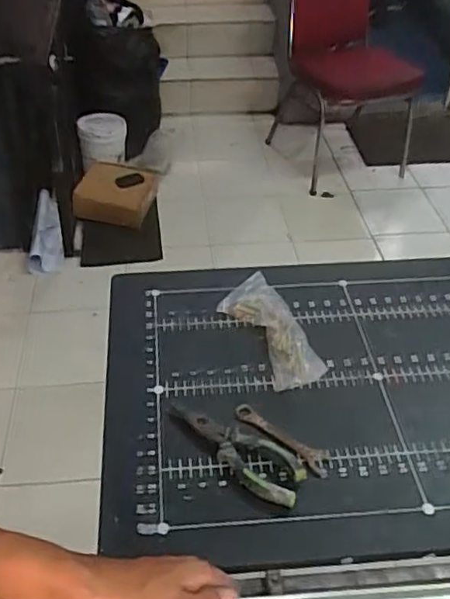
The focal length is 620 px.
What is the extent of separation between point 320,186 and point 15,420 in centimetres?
173.3

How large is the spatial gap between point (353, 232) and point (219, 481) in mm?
2123

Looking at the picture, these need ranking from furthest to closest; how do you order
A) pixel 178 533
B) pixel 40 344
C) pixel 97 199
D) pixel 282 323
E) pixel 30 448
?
1. pixel 97 199
2. pixel 40 344
3. pixel 30 448
4. pixel 282 323
5. pixel 178 533

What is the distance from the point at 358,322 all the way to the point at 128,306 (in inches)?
11.71

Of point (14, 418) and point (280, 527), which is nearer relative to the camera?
point (280, 527)

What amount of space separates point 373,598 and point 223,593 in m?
0.121

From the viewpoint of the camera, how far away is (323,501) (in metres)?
0.609

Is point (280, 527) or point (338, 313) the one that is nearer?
point (280, 527)

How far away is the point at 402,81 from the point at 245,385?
213.8cm

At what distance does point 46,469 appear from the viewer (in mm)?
1673

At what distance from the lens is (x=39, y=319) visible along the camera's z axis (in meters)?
2.144

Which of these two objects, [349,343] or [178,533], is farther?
[349,343]

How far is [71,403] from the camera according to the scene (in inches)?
71.19

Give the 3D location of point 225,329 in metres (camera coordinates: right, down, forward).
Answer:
(0.000, 0.038, 0.784)

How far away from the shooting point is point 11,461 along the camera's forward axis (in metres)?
1.684

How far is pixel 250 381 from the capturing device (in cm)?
71.4

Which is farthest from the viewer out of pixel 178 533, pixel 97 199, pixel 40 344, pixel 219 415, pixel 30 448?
pixel 97 199

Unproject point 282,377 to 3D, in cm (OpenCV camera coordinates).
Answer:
(6.4, 8.8, 70.6)

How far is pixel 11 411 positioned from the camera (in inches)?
70.90

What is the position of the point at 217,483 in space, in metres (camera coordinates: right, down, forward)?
(-0.008, 0.180, 0.613)

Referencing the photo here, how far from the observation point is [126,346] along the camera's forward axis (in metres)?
0.734

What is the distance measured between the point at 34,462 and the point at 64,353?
44.9 cm

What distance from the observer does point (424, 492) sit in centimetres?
61.9
